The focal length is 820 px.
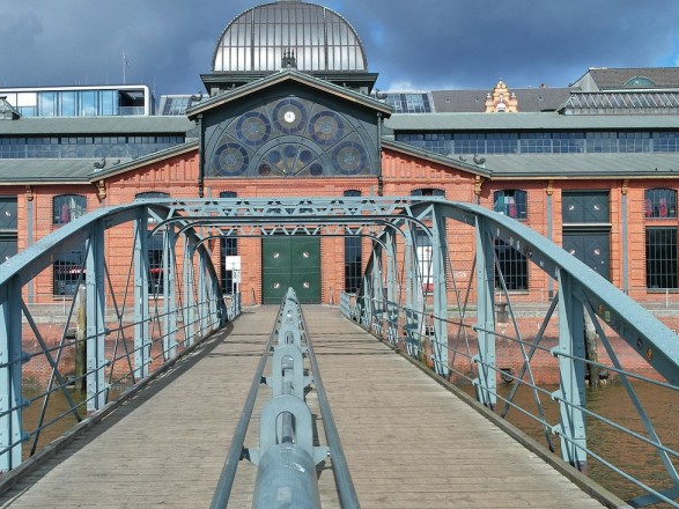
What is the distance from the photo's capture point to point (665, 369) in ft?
17.7

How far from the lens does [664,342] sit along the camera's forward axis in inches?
215

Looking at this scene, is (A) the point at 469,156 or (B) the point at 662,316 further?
(A) the point at 469,156

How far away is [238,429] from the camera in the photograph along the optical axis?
14.5 ft

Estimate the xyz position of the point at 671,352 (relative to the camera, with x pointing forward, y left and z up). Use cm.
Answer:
(536, -213, -63)

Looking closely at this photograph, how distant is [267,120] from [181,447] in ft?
92.4

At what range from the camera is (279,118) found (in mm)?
35046

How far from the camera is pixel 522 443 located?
8132 mm

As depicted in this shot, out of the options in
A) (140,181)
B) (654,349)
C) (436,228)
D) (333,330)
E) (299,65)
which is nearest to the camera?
(654,349)

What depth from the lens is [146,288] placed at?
14.0m

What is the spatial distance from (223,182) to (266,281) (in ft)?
17.7

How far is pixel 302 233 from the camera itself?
27815 millimetres

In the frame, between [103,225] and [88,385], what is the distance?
2.12m

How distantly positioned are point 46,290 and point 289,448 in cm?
3454

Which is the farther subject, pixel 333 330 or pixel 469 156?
pixel 469 156

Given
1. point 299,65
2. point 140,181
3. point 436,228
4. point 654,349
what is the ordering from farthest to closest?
1. point 299,65
2. point 140,181
3. point 436,228
4. point 654,349

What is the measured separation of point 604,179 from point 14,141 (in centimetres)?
2761

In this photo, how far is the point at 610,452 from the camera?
17593mm

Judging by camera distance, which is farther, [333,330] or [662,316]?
[662,316]

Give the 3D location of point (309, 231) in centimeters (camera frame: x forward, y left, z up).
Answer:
(2801, 103, 77)

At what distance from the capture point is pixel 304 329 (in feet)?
35.1

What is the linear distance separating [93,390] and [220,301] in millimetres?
15947

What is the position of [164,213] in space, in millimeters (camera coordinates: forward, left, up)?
(18671, 4023, 946)
